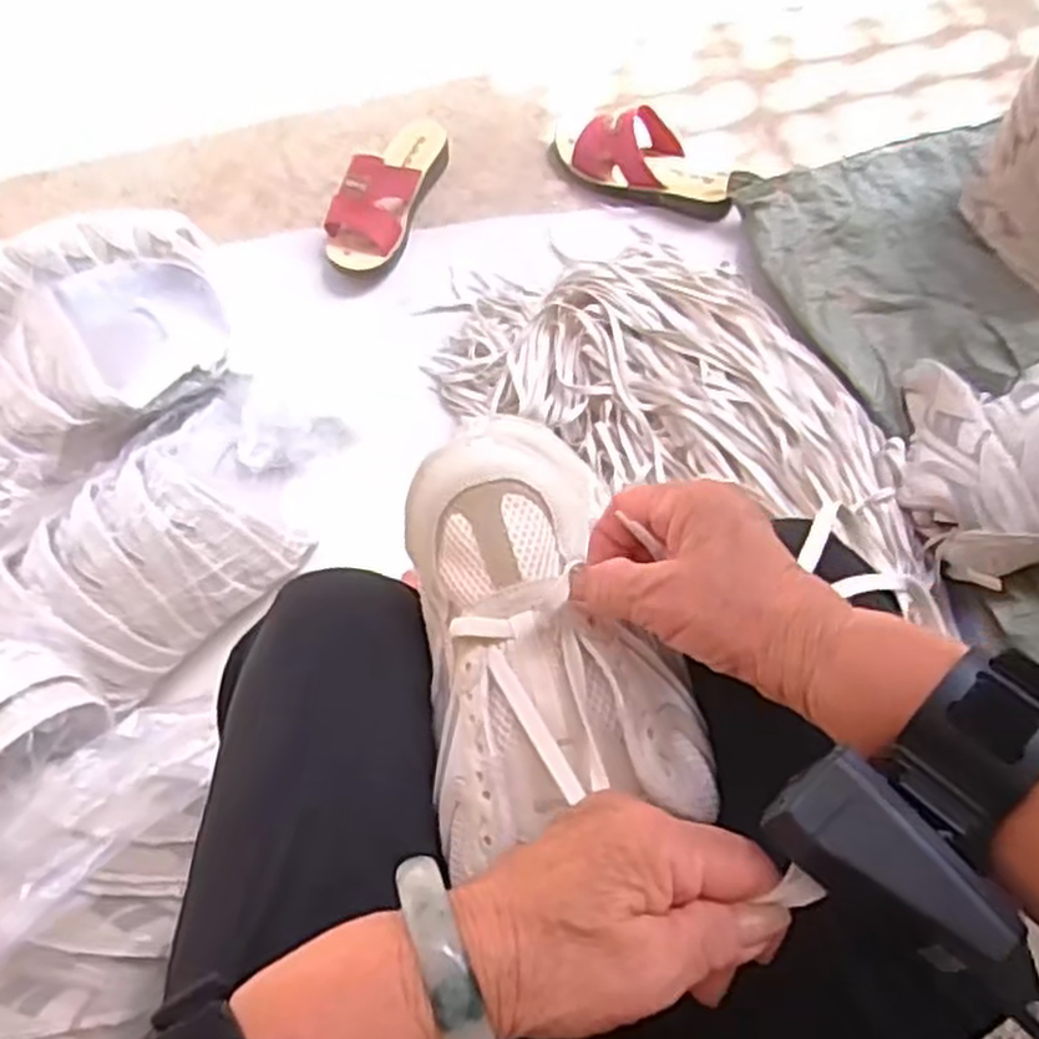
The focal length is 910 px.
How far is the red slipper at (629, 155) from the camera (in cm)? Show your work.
Edge pixels: (555, 133), (730, 177)
True span across the view ≈ 21.0 cm
Span in the image = √((730 - 555)² + (177 - 133)²) = 180 px
Depth = focal length · true span / span in the image = 910 · 21.0 / 180 = 106.2 cm
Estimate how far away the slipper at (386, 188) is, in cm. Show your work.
Edge pixels: (423, 119), (343, 272)
True span across the view ≈ 20.1 cm
Span in the image = √((423 - 343)² + (272 - 119)²) = 173 px
Depth = focal length · true span / span in the image = 910 · 20.1 / 173 = 105.7 cm
